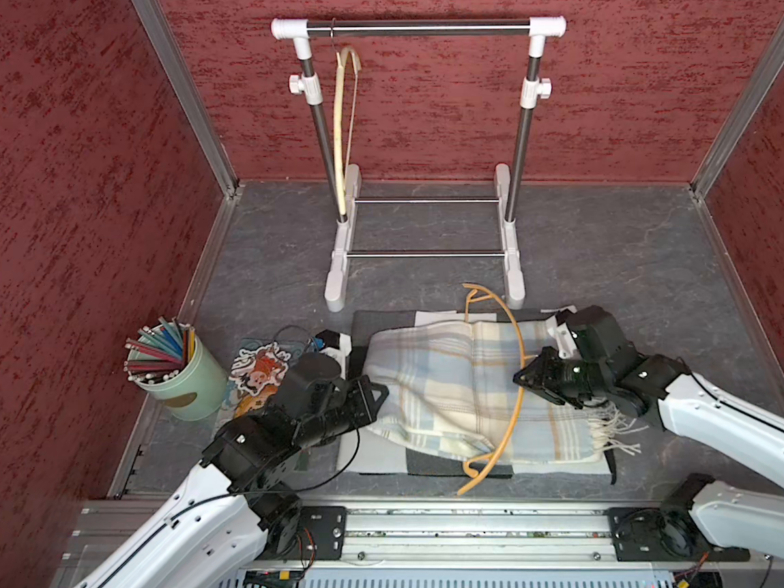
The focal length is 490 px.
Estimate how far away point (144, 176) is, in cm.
93.0
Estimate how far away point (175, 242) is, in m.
1.03
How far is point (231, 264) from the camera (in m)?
1.08
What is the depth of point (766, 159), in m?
1.03
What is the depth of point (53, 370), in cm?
71.3
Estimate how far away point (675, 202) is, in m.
1.20
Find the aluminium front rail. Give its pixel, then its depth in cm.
(387, 537), 76.8 cm
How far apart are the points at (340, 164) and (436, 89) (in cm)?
39.5
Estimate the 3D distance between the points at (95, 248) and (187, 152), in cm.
34.8
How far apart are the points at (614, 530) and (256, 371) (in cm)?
65.7
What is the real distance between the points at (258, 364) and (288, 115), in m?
0.54
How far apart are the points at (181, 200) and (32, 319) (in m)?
0.42
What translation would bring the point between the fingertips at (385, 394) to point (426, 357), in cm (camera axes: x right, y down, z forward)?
6.4, -3.8, 8.5
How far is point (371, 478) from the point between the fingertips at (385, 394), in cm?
14.5
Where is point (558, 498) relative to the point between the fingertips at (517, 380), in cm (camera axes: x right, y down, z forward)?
6.0, 18.0, -3.8
